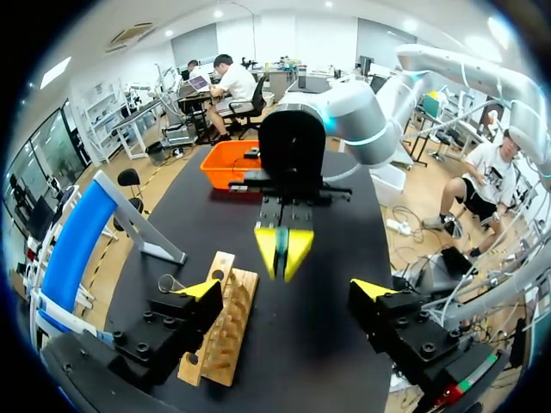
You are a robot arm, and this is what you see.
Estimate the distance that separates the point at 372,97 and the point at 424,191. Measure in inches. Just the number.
80.9
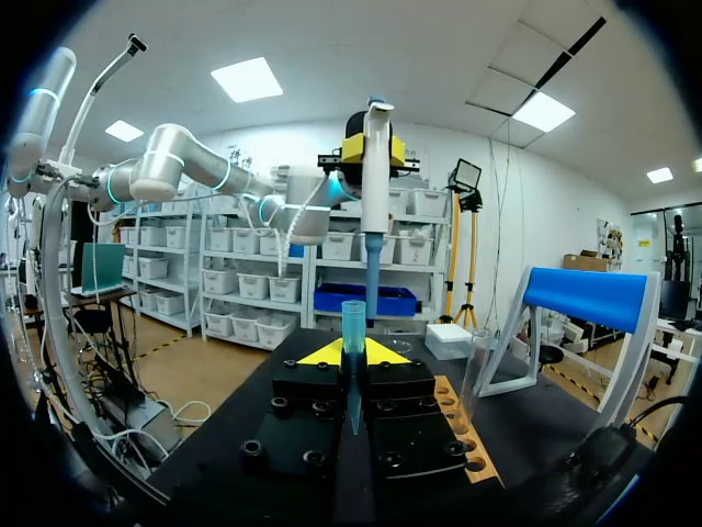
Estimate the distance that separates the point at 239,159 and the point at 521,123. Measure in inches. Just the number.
136.9
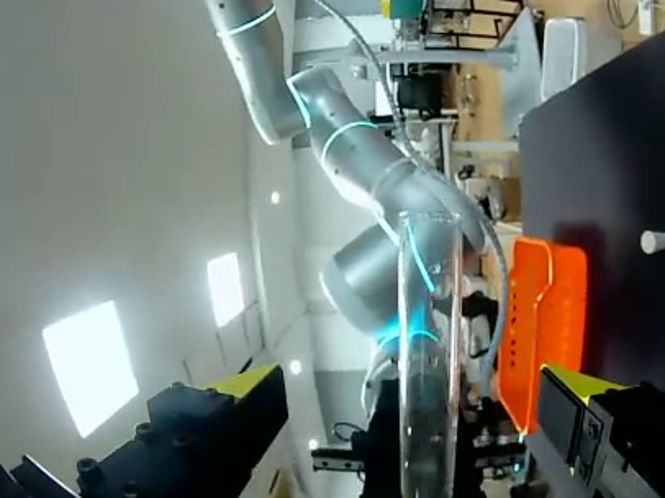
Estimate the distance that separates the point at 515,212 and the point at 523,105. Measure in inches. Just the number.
29.0
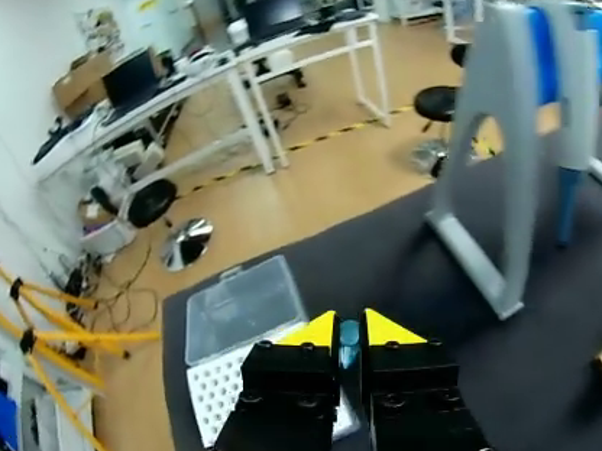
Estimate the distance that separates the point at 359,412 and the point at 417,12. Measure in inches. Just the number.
186.7
